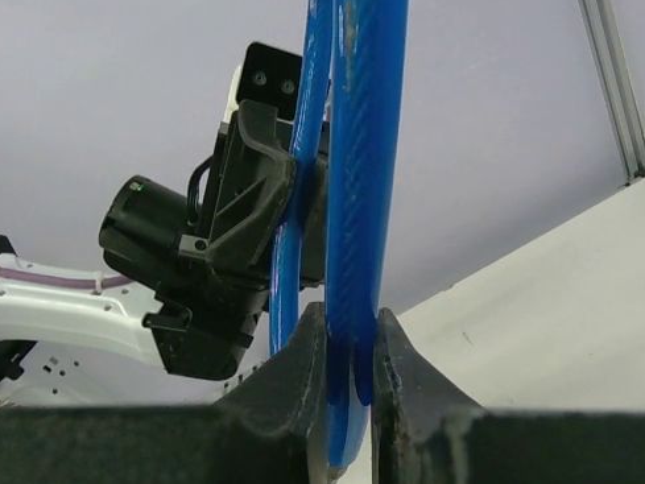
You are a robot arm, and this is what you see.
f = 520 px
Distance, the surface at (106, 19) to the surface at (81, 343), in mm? A string stretched from the surface at (106, 19) to the surface at (81, 343) would measure 447 millimeters.
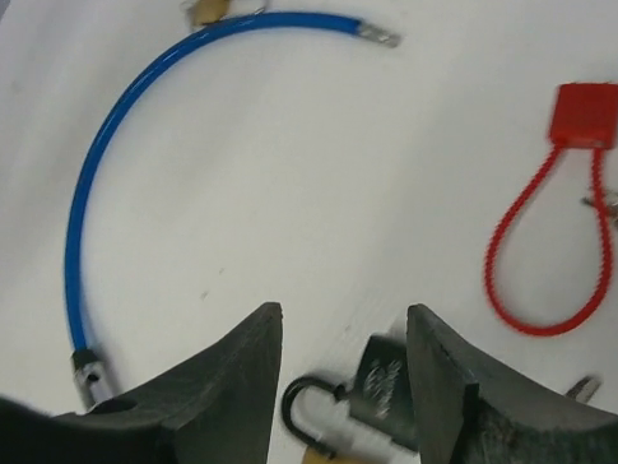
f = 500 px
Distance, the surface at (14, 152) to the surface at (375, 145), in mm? A string stretched from the surface at (14, 152) to the surface at (375, 145) would measure 483 millimeters.
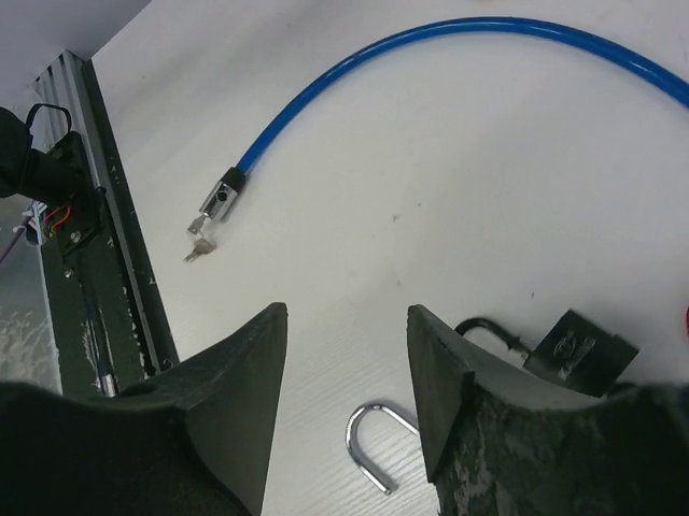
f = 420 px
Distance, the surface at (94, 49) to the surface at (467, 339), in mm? A string stretched from the surface at (94, 49) to the surface at (467, 339) would measure 806 millimeters.
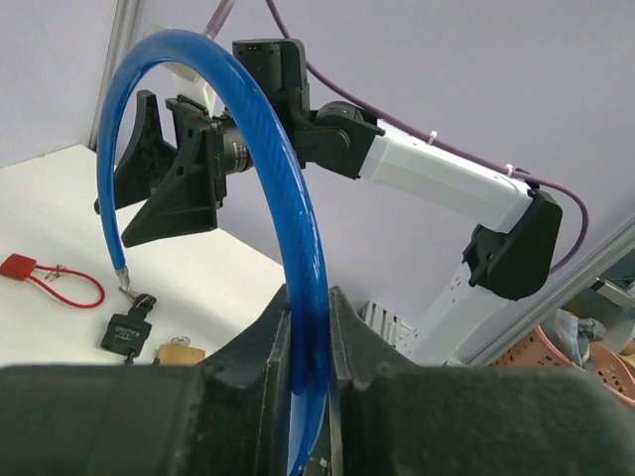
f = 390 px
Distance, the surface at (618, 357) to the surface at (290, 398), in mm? A string stretched from the surface at (618, 357) to the surface at (290, 398) would measure 1114 millimeters.
